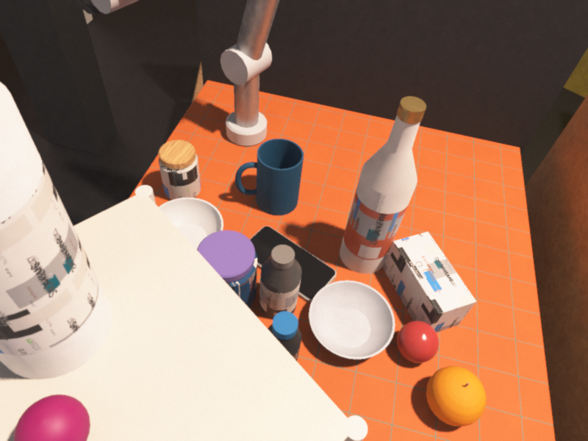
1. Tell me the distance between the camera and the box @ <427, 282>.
64.3 cm
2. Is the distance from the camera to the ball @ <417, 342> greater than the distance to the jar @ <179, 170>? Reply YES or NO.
NO
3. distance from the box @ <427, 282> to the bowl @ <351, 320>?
12.3 cm
